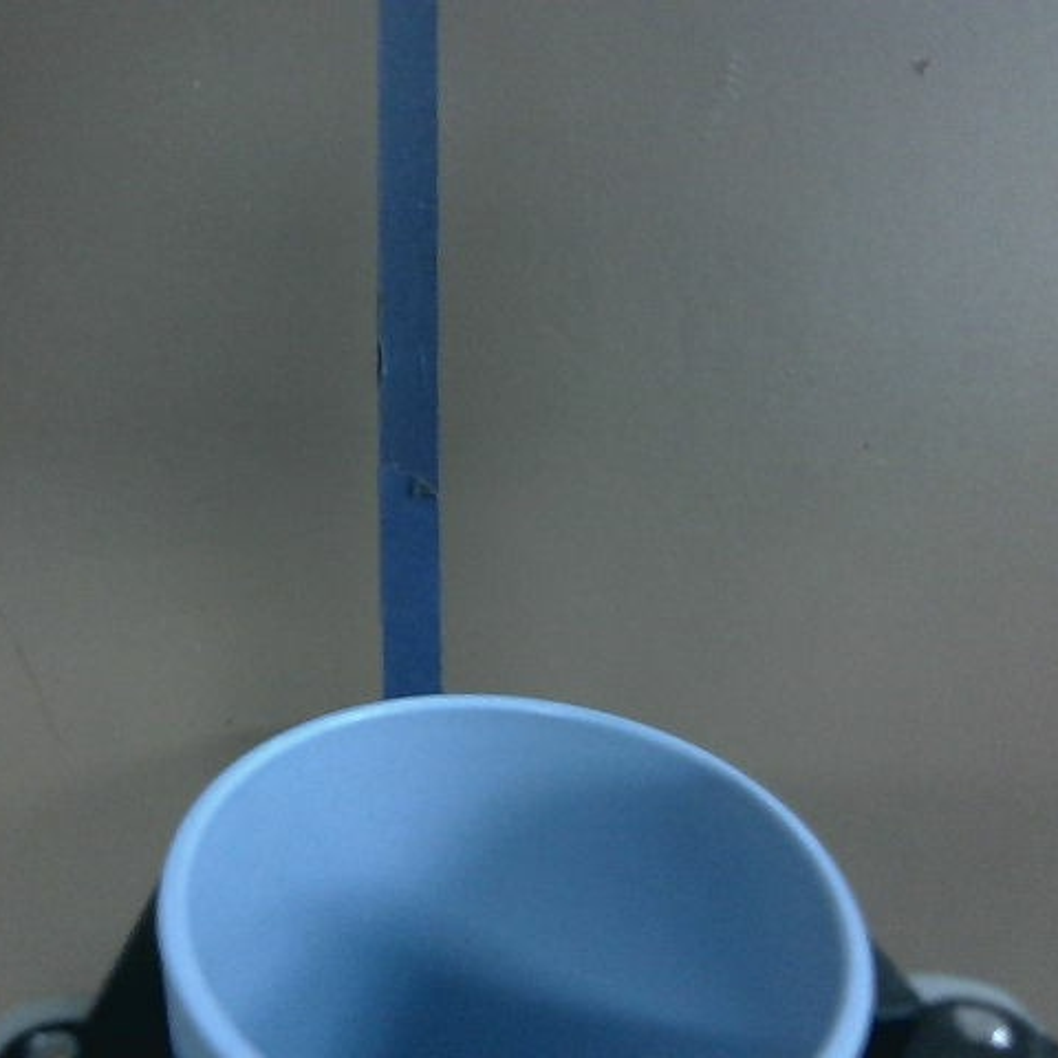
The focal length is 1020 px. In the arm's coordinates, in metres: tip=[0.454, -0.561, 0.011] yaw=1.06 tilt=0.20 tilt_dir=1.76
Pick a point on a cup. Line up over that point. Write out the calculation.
Cup: at (446, 876)
Where the gripper would land: (475, 900)
Error right in the picture ~ -0.009 m
Error up in the picture ~ 0.011 m
Picture right, in the arm's axes = (cos(yaw), sin(yaw)) = (cos(1.06), sin(1.06)) = (0.489, 0.872)
Picture up, in the arm's axes = (-sin(yaw), cos(yaw)) = (-0.872, 0.489)
Move = error right * picture right + error up * picture up = -0.009 * (0.489, 0.872) + 0.011 * (-0.872, 0.489) = (-0.014, -0.002) m
Goal = tip + move = (0.454, -0.561) + (-0.014, -0.002) = (0.440, -0.563) m
Distance to move = sqrt((-0.014)**2 + (-0.002)**2) = 0.014 m
Already lined up (within 0.02 m)? 0.014 < 0.02, so yes
